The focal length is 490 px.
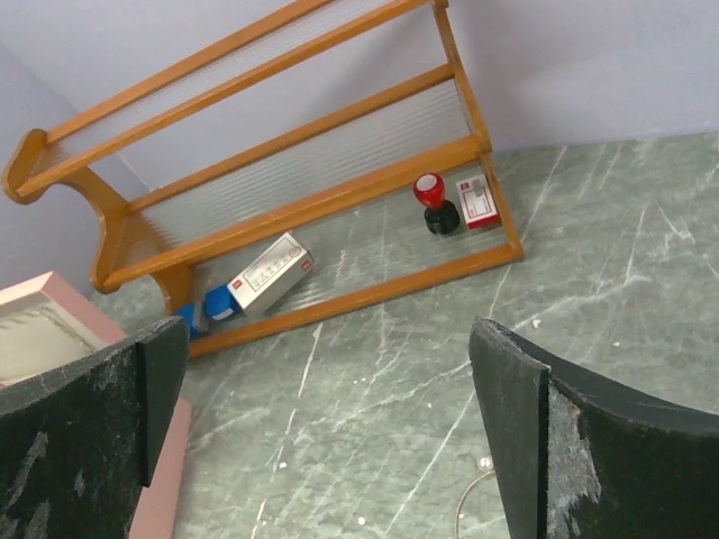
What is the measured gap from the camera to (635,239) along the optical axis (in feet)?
1.715

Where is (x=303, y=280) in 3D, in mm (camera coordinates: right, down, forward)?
(-78, 15, 679)

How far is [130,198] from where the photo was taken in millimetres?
960

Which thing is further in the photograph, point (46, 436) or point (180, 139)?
point (180, 139)

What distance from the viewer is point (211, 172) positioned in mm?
633

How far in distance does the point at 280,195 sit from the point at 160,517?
0.409m

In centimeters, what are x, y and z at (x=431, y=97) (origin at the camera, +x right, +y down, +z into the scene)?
(8.4, -20.2, 57.0)

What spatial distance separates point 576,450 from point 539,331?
456mm

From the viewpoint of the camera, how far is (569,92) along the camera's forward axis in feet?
1.875

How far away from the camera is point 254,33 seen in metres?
0.496

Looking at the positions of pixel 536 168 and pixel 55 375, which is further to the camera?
pixel 536 168

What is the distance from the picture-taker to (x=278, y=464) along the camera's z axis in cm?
54.5

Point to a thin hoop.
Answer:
(474, 500)

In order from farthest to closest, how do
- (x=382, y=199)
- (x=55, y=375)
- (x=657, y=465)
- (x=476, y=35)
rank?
(x=382, y=199)
(x=476, y=35)
(x=55, y=375)
(x=657, y=465)

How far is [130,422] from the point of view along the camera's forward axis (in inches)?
4.32

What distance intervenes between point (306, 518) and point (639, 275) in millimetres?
423

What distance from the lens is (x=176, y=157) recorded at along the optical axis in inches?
34.55

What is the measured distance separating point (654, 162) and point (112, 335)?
642 mm
